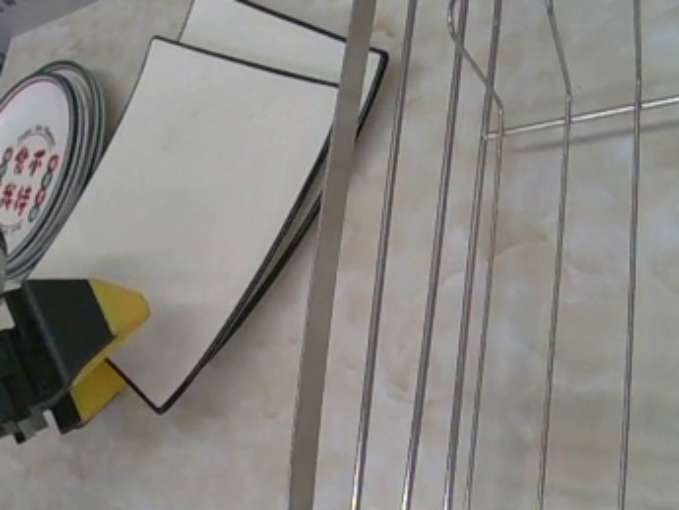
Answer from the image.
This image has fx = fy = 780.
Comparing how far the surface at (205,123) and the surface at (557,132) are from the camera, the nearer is the surface at (557,132).
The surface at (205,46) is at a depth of 23.3 inches.
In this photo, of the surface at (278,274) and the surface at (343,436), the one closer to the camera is the surface at (343,436).
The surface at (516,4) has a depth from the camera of 17.0 inches.
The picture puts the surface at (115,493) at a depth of 19.6 inches.
